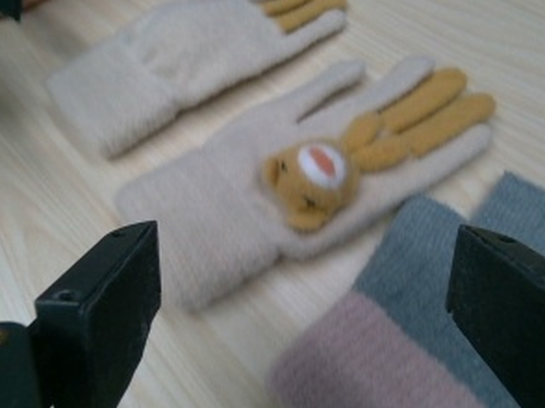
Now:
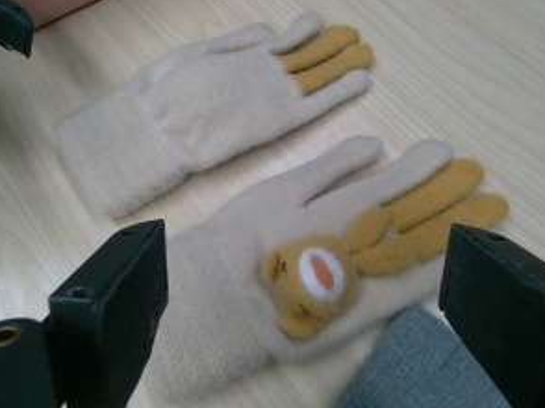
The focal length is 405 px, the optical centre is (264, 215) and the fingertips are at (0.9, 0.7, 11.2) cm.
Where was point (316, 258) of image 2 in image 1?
[314, 149]
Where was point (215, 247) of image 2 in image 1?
[213, 163]
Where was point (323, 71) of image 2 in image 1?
[301, 12]
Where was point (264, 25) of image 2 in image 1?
out of view
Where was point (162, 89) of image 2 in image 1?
[147, 36]
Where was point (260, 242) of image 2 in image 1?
[257, 154]
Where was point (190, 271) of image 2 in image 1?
[190, 185]
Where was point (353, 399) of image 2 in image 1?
[369, 278]
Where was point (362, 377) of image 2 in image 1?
[375, 260]
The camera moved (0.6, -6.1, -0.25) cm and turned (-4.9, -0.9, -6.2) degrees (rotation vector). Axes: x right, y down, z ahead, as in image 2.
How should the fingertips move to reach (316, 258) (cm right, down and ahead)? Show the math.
Match in image 1: (314, 149)
Lens distortion: small
Corrected for the turn = (314, 149) rotated by (4.9, 0.9, 6.2) degrees = (330, 119)
Shift in y = 119 - 258 = -139 px
Pixels from centre = 119 - 215 = -96 px
Depth = (focal length * move down - pixels from centre * move ahead) / shift = (405 * (-6.1) - (-96) * (-0.25)) / (-139) = (-2470.5 - 24) / (-139) = -2494.5 / (-139) = 17.9 cm
Right of the camera = (x - centre x) * depth / focal length = (316 - 264) * 17.9 / 405 = 2.3 cm
Down from the camera = (y - centre y) * depth / focal length = (258 - 215) * 17.9 / 405 = 1.9 cm
Offset = (right, down, depth) - fingertips = (2.3, 1.9, 17.9) - (0.9, 0.7, 11.2) = (1.4, 1.2, 6.7) cm
If I closed now, would that point be between the fingertips? no
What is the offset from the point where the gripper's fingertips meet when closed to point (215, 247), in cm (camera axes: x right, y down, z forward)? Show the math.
Match in image 1: (213, 163)
Lens distortion: small
Corrected for the turn = (213, 163) rotated by (4.9, 0.9, 6.2) degrees = (227, 123)
Shift in y = 123 - 247 = -124 px
Pixels from centre = 123 - 215 = -92 px
Depth = (focal length * move down - pixels from centre * move ahead) / shift = (405 * (-6.1) - (-92) * (-0.25)) / (-124) = (-2470.5 - 23) / (-124) = -2493.5 / (-124) = 20.1 cm
Right of the camera = (x - centre x) * depth / focal length = (215 - 264) * 20.1 / 405 = -2.4 cm
Down from the camera = (y - centre y) * depth / focal length = (247 - 215) * 20.1 / 405 = 1.6 cm
Offset = (right, down, depth) - fingertips = (-2.4, 1.6, 20.1) - (0.9, 0.7, 11.2) = (-3.3, 0.9, 8.9) cm
If I closed now, would that point be between the fingertips? no
